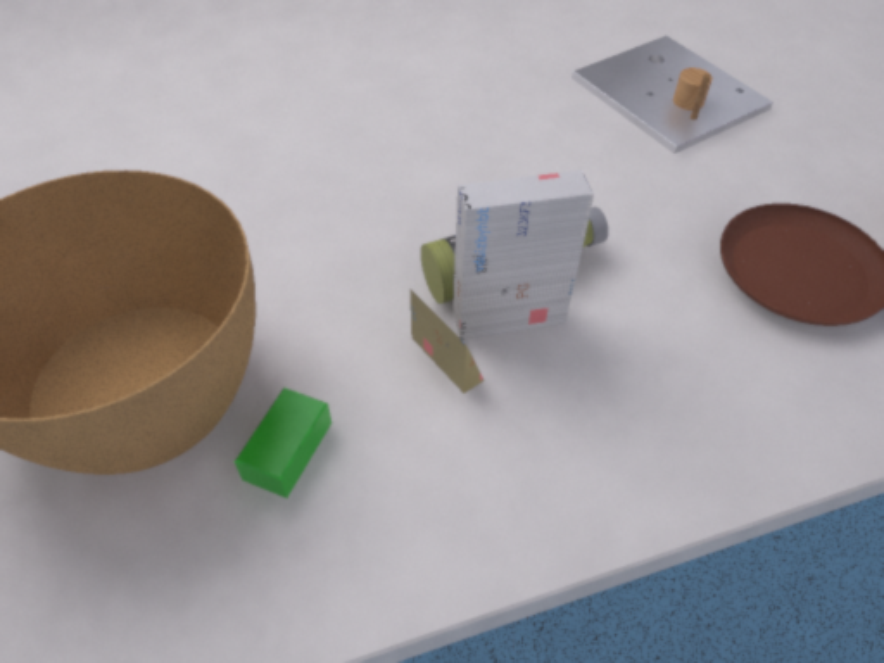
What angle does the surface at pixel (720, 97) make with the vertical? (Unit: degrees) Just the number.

90

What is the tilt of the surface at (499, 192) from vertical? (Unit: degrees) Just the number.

90

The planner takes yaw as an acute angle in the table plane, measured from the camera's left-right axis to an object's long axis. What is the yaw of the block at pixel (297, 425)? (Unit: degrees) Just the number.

68

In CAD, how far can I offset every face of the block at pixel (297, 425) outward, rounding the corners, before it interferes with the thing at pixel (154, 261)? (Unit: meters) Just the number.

0.024

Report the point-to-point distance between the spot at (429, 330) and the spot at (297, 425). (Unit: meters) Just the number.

0.113

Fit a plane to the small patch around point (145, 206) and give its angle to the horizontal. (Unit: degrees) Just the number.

83

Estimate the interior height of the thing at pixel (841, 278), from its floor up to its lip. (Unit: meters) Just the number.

0.012

